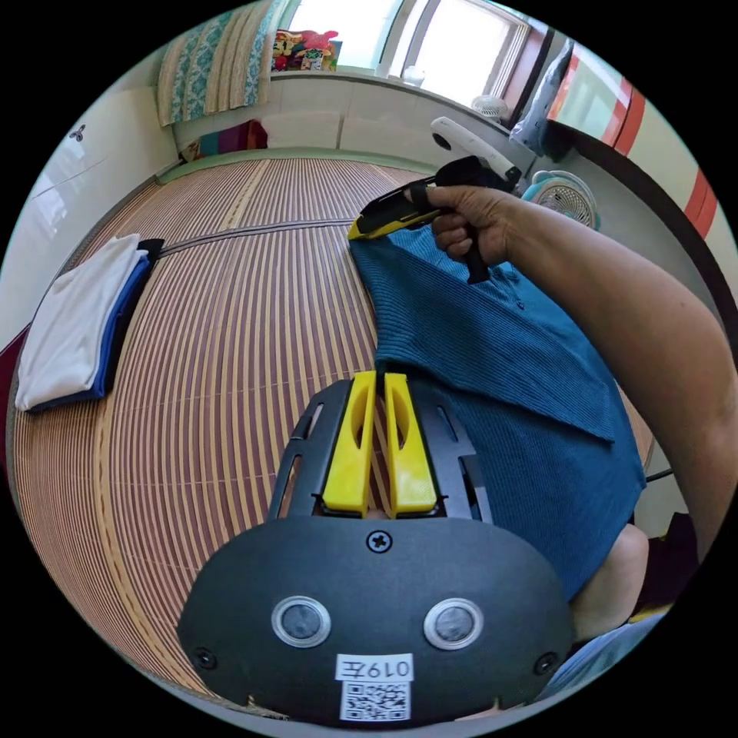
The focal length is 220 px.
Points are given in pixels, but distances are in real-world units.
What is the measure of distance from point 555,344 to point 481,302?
0.577 feet

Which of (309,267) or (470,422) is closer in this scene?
(470,422)

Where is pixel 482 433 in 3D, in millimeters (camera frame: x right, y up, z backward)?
(119, -63, -214)

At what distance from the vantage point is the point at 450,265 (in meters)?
0.342

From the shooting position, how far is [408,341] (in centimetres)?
21.5

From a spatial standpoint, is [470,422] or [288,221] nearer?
[470,422]

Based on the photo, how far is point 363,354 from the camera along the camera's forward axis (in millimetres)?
233

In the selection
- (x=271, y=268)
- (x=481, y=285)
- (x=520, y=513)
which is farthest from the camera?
(x=481, y=285)

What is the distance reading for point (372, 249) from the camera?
0.294 m

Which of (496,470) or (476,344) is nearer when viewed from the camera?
(496,470)

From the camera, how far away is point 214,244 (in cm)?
29.2

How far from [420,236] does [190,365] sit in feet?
1.397

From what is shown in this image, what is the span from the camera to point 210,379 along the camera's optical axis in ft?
0.626

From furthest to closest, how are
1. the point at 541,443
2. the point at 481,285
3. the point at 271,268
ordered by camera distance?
the point at 481,285 > the point at 271,268 > the point at 541,443

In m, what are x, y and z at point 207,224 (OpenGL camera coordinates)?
(-0.357, 0.328, -0.317)

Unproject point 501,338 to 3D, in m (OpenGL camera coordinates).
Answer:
(0.190, 0.055, -0.286)

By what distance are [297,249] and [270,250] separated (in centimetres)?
4.5

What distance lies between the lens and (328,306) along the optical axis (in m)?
0.257

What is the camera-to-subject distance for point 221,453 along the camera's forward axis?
163mm

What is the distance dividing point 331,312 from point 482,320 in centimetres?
21.5

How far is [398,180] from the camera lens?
2.050 feet

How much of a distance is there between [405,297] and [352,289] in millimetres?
73

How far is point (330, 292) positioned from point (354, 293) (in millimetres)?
31
